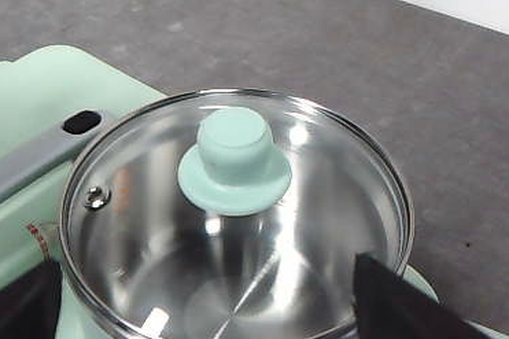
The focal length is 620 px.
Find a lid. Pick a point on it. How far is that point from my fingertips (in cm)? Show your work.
Where the fingertips would meet: pixel (210, 277), depth ≈ 12.3 cm
Lid: pixel (279, 174), depth ≈ 26.2 cm
Forward = object depth − fingertip depth = 26.2 − 12.3 = 13.9 cm
Right of the fingertips ≈ 3.0 cm
Down from the fingertips ≈ -1.0 cm
Straight-line distance = √(forward² + right² + down²) = √(13.9² + 3.0² + (-1.0)²) = 14.3 cm
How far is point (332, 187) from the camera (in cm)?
30.9
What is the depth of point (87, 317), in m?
0.252
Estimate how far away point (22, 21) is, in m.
0.699
